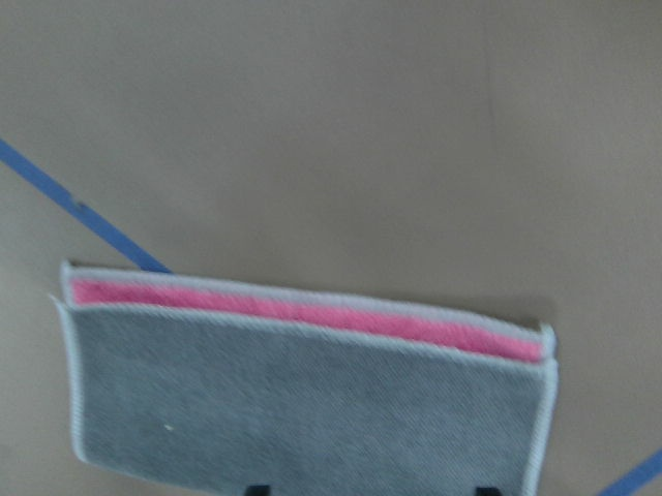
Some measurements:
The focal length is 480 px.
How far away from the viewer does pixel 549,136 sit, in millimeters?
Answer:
184 mm
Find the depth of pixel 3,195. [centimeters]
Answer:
23.6 cm
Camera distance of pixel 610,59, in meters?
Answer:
0.172 m
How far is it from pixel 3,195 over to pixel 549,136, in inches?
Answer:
10.0 in
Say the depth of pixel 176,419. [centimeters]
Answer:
25.2 cm
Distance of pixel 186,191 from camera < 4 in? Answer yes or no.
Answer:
no
